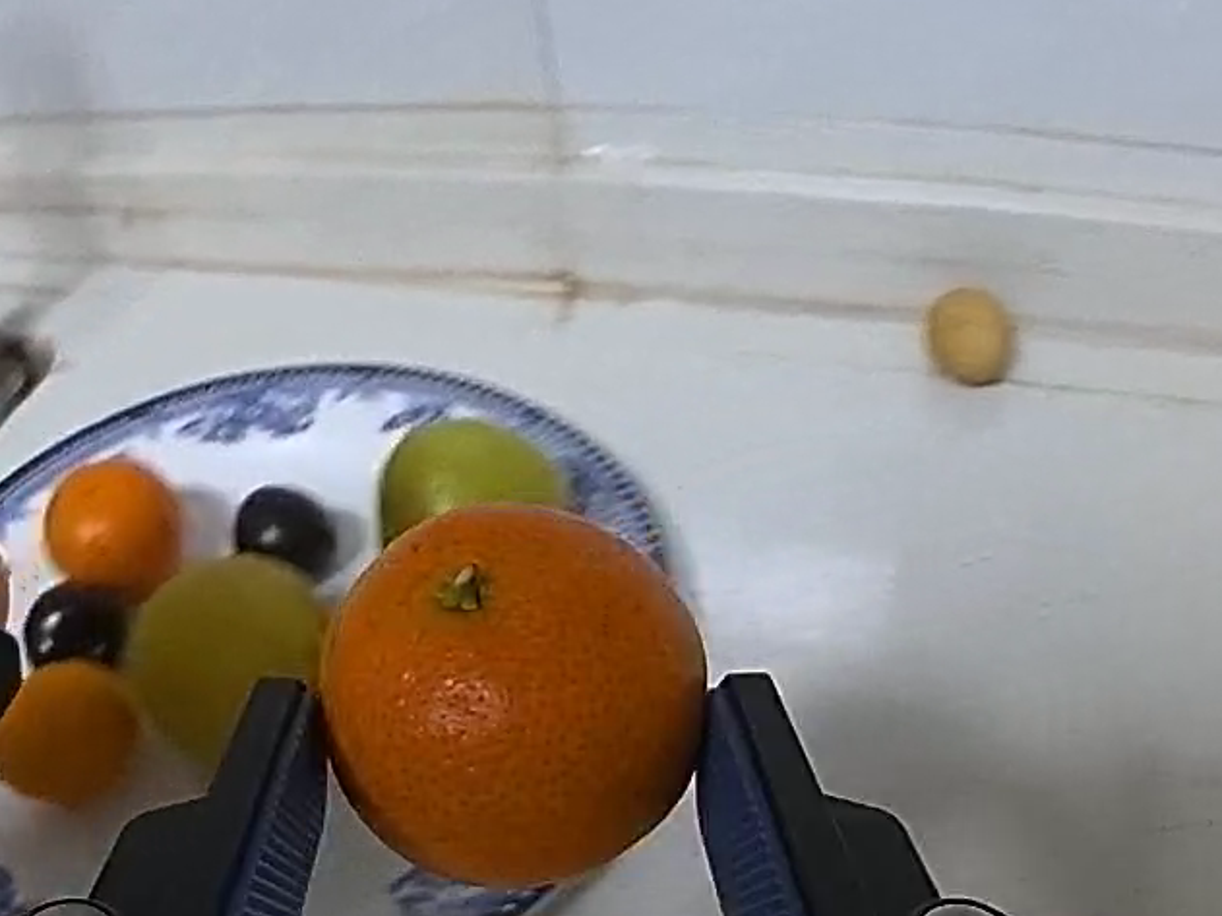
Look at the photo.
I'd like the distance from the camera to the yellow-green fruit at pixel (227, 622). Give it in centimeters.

25.1 centimeters

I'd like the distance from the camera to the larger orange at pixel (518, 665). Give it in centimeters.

10.9 centimeters

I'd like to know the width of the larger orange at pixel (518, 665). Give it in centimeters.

3.7 centimeters

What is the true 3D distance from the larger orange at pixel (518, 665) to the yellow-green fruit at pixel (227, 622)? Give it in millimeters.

157 millimeters

